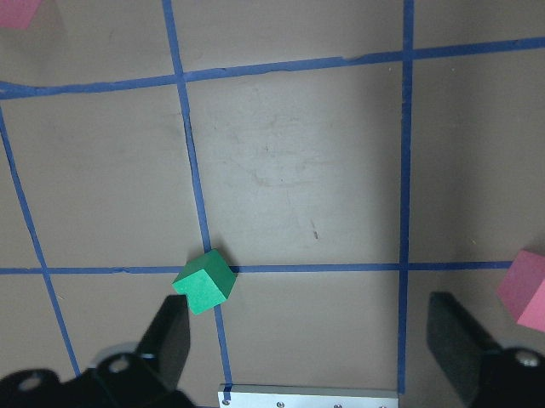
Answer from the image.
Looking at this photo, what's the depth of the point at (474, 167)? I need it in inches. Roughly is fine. 17 inches
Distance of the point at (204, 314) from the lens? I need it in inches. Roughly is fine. 21 inches
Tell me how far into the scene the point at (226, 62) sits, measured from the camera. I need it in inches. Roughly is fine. 17 inches
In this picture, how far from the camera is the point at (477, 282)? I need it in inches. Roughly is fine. 19 inches
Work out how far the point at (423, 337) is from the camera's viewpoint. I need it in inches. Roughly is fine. 20 inches
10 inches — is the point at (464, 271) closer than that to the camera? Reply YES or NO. NO
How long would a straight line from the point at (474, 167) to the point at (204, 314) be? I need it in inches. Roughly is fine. 15 inches
